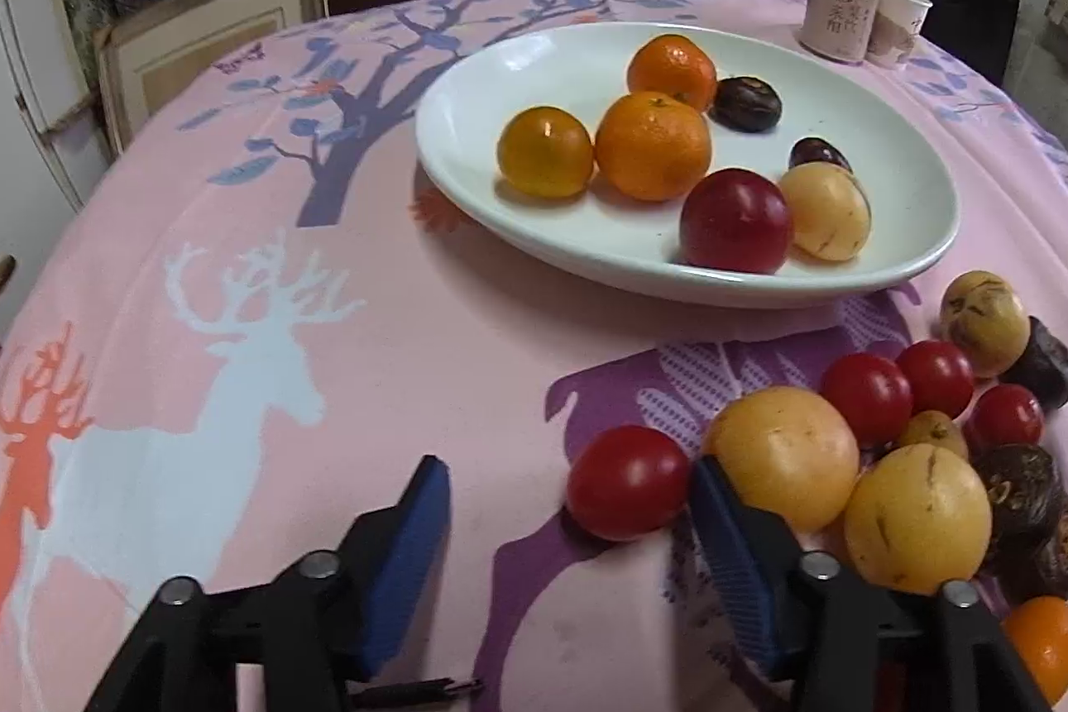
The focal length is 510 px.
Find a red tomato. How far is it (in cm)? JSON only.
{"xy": [627, 485], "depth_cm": 11.0}
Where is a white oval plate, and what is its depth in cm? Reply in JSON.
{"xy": [903, 242], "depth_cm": 17.7}
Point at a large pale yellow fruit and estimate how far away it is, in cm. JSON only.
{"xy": [788, 451], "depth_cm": 11.3}
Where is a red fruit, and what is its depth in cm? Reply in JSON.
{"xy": [733, 216], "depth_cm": 14.6}
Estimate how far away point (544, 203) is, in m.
0.198
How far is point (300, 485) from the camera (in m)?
0.132
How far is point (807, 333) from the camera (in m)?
0.168
